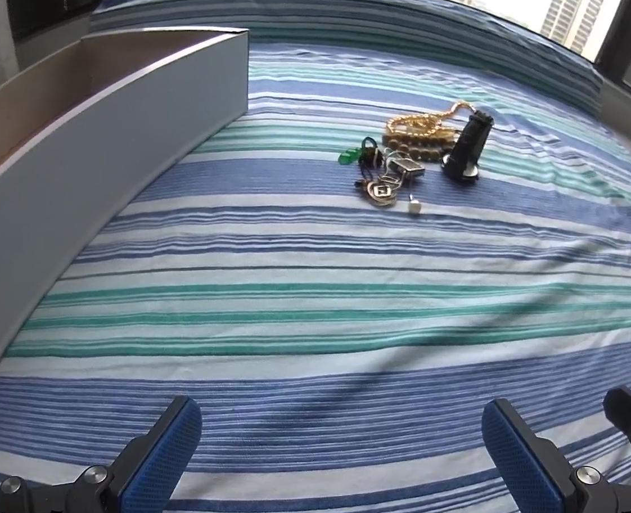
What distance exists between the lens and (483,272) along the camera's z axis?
24.0cm

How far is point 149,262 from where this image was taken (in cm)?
22.1

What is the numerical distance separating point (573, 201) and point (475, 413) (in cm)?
31.9

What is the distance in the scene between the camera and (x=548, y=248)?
0.872ft

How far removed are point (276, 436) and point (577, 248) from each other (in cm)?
31.5

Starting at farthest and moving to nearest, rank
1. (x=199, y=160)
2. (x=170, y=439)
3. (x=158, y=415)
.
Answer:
(x=199, y=160) > (x=158, y=415) > (x=170, y=439)

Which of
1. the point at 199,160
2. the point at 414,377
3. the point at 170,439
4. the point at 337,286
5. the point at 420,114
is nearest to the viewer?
the point at 170,439

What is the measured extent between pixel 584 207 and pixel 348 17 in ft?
1.72

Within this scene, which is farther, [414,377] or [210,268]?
[210,268]

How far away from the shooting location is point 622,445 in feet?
0.48

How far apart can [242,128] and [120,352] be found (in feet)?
0.82

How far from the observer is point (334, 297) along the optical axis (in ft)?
0.70

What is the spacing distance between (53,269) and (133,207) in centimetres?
8.3

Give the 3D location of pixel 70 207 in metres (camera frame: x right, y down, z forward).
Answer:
(-0.172, -0.040, 0.199)

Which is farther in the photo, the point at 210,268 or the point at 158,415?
the point at 210,268

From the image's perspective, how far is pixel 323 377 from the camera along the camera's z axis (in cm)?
17.9

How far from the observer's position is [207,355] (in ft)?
0.60

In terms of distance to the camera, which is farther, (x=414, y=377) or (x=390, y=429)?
(x=414, y=377)

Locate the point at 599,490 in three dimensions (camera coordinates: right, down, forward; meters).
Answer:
(0.065, 0.051, 0.045)

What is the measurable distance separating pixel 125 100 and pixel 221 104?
0.12m

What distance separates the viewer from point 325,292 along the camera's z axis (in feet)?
0.71

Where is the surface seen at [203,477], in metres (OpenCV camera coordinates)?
(-0.057, 0.105, 0.138)

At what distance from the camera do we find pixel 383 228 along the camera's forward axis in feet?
0.85
